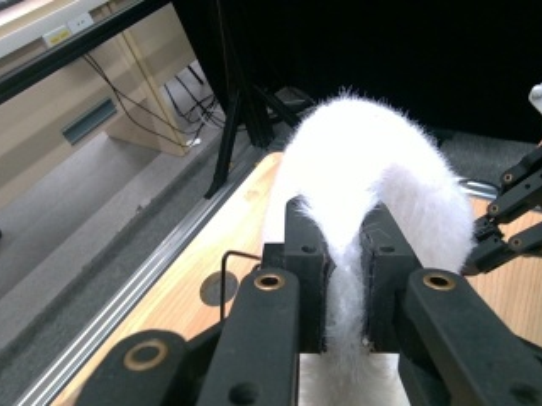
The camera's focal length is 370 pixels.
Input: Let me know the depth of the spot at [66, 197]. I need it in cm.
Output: Around 166.0 centimeters
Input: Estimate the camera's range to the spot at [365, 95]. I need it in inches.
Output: Around 55.6 inches
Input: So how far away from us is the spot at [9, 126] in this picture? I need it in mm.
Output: Around 1128 millimeters
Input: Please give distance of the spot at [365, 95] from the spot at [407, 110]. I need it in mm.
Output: Around 174 millimeters
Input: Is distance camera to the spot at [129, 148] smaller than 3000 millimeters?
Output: Yes
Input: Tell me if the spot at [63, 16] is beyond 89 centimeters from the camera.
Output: Yes
